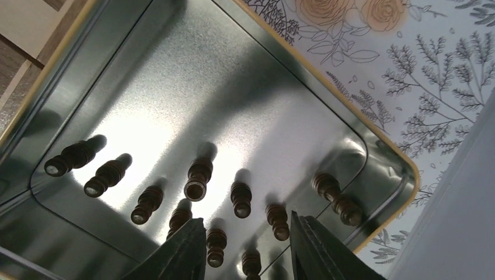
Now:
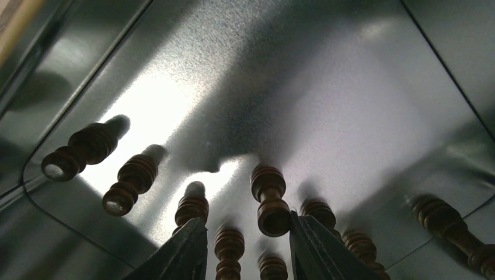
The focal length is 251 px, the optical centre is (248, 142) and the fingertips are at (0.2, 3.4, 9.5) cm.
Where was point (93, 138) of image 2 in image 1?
[77, 150]
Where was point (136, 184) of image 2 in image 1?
[107, 178]
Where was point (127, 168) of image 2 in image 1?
[102, 168]
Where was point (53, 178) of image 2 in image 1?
[51, 174]
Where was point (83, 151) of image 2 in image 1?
[71, 159]
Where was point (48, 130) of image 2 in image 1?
[47, 148]
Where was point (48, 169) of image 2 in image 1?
[48, 168]
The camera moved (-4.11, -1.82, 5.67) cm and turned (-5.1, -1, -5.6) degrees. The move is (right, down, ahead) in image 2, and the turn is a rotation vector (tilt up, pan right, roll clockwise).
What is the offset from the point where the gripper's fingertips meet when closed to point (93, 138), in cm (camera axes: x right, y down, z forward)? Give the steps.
Match in image 1: (77, 150)
Lens distortion: small
With the camera's turn undone = (77, 150) rotated by (5.1, 1, 5.6) degrees = (84, 111)
Parallax in y = 111 − 138 = -27 px
Pixels from centre = 111 − 142 = -31 px
Depth = (focal length × move down − pixels from centre × move ahead) / parallax = (251 × (-1.82) − (-31) × 5.67) / (-27) = (-456.82 − (-175.77)) / (-27) = -281.05 / (-27) = 10.4 cm
Right of the camera = (x − centre x) × depth / focal length = (93 − 248) × 10.4 / 251 = -6.4 cm
Down from the camera = (y − centre y) × depth / focal length = (138 − 142) × 10.4 / 251 = -0.2 cm
From the fingertips = (right, down, depth) − fingertips = (-6.4, -0.2, 10.4) − (0.2, 3.4, 9.5) = (-6.6, -3.6, 0.9) cm
Between the fingers? no
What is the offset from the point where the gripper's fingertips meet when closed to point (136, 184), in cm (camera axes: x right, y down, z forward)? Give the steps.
Match in image 1: (107, 178)
Lens distortion: small
With the camera's turn undone = (107, 178) rotated by (5.1, 1, 5.6) degrees = (112, 142)
Parallax in y = 142 − 184 = -42 px
Pixels from centre = 142 − 142 = 0 px
Depth = (focal length × move down − pixels from centre × move ahead) / parallax = (251 × (-1.82) − 0 × 5.67) / (-42) = (-456.82 − 0) / (-42) = -456.82 / (-42) = 10.9 cm
Right of the camera = (x − centre x) × depth / focal length = (136 − 248) × 10.9 / 251 = -4.9 cm
Down from the camera = (y − centre y) × depth / focal length = (184 − 142) × 10.9 / 251 = 1.8 cm
From the fingertips = (right, down, depth) − fingertips = (-4.9, 1.8, 10.9) − (0.2, 3.4, 9.5) = (-5.1, -1.6, 1.4) cm
Between the fingers? no
